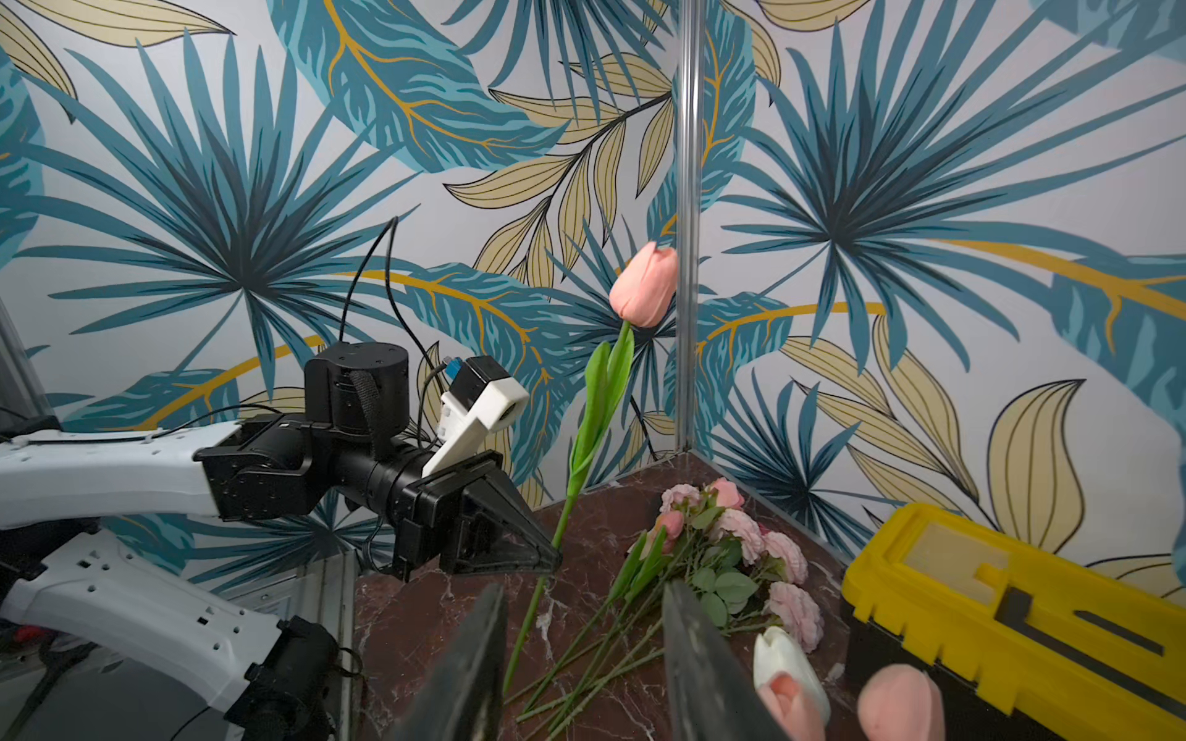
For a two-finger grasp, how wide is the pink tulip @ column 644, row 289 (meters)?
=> 0.030
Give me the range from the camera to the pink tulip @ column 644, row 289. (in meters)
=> 0.228
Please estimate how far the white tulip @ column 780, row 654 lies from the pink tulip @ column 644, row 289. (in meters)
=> 0.201
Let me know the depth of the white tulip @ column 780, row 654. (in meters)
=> 0.228
